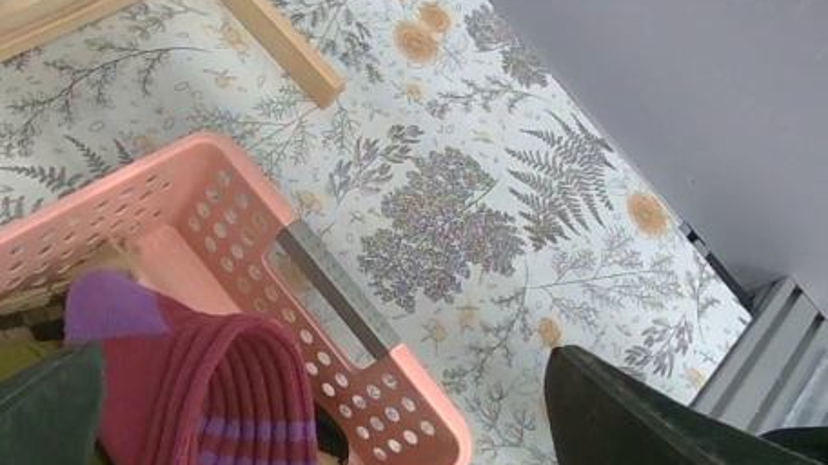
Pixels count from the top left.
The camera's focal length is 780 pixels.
If the goal is to move the gripper away from the pink basket located at <166, 189>, is the correct sideways direction left or right?
Right.
To be horizontally centred in the wrist-camera photo, does the striped sock located at <220, 418> need to move right or left?
Right.
Starting from the striped sock located at <220, 418>, which way in the image do you go to reach the pink basket located at <166, 189>: up or down?
Up.
